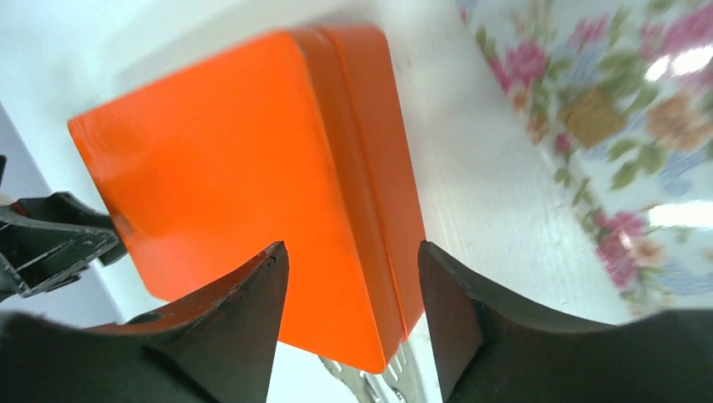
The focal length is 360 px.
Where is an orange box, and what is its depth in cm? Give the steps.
Location: (245, 155)
Endpoints: (215, 56), (346, 363)
Span in the image = √((346 - 215)² + (363 - 56)²) = 334 px
True span ≈ 19.6 cm
Depth = focal length × true span / span in the image = 360 × 19.6 / 334 = 21.1 cm
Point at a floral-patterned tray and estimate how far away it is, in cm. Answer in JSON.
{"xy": [602, 66], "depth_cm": 16.3}
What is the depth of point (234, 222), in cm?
23.9
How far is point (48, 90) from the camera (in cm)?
49.3
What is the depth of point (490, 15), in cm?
17.6
